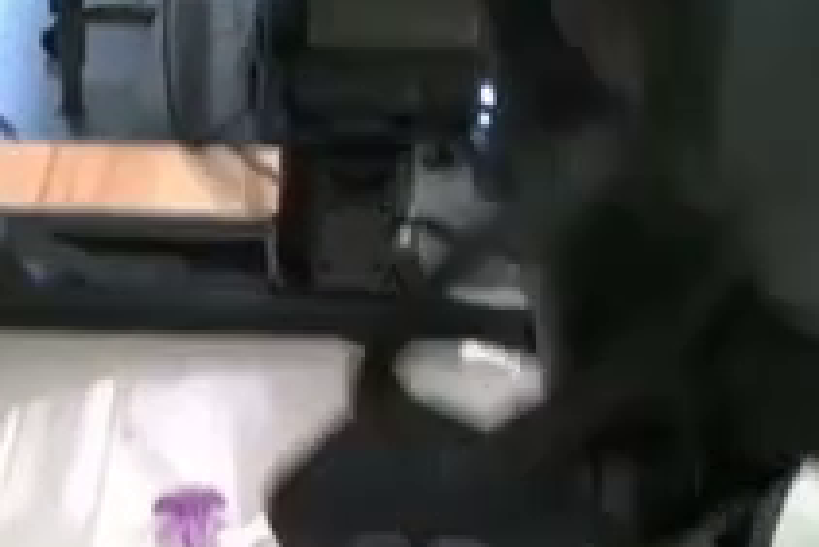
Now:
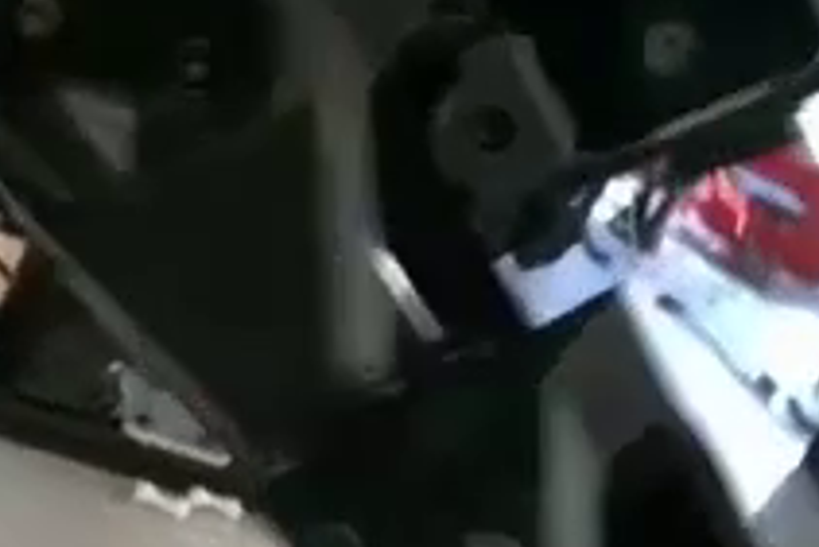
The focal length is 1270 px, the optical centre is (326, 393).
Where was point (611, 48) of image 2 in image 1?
moved
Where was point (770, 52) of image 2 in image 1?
moved
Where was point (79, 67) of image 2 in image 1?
moved
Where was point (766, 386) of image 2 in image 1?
out of view
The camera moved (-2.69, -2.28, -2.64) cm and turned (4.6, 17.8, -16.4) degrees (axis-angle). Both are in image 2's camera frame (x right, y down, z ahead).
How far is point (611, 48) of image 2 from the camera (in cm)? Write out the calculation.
In image 1: it moved, so can't triangulate
Depth by eye ≈ 18.2 cm
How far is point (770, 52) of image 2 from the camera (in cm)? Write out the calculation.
In image 1: it moved, so can't triangulate
Depth by eye ≈ 18.2 cm
